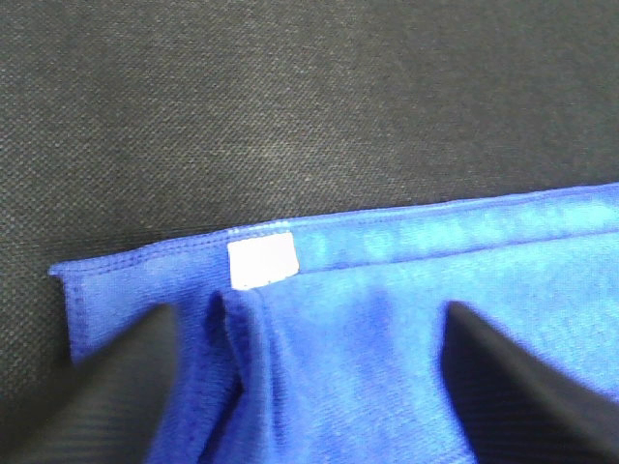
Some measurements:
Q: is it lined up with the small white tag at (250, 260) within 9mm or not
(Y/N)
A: N
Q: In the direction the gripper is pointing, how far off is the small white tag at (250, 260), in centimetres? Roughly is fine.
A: 5cm
